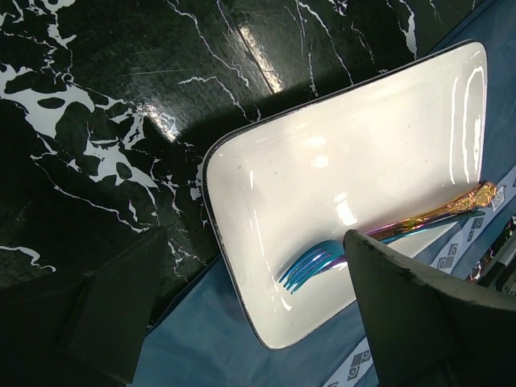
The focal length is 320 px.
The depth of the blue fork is two hundred nineteen millimetres.
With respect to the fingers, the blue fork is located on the right.
